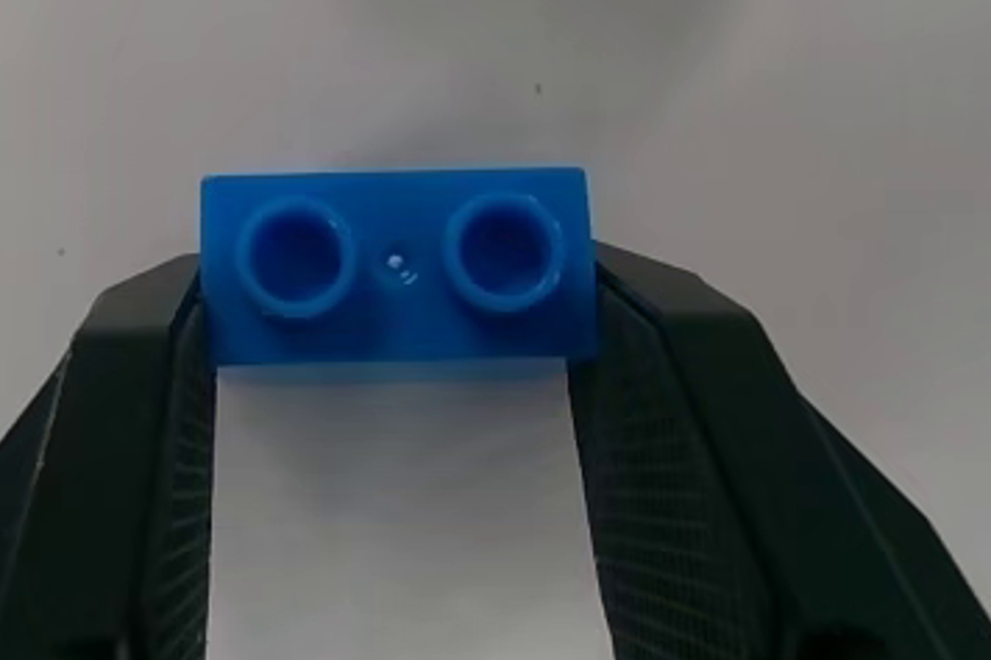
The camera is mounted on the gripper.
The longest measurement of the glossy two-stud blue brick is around 3.2 cm.
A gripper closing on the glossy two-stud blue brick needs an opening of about 1.5 cm.
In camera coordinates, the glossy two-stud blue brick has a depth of 9.1 cm.
